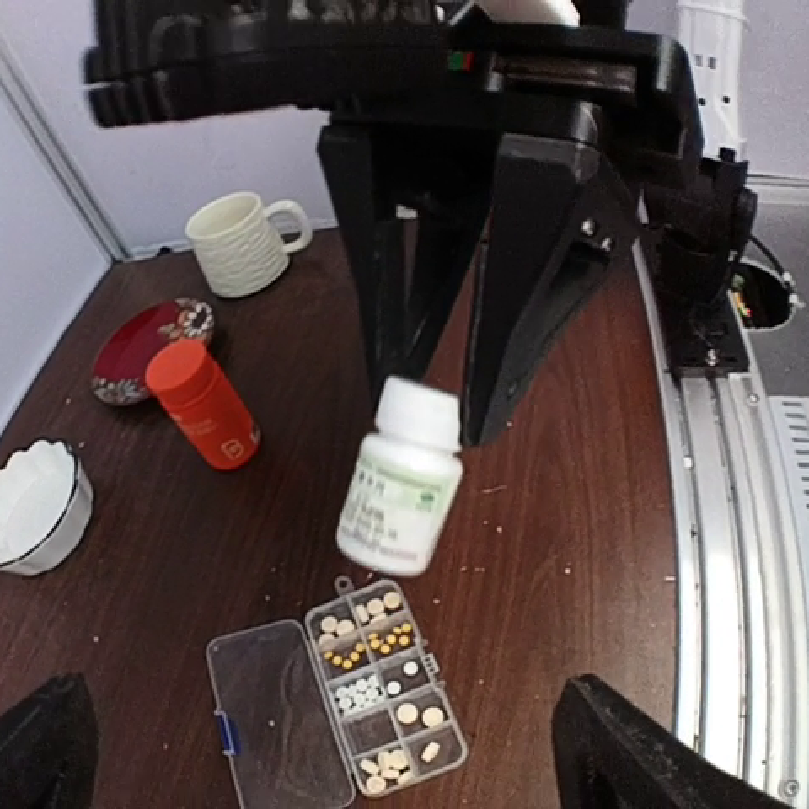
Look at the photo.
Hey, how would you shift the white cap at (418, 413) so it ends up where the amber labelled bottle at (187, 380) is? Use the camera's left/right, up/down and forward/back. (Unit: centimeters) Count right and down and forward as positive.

[-11.9, -2.7, 25.2]

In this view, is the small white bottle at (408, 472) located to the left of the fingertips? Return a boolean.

False

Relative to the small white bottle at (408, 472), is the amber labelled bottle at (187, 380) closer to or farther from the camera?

farther

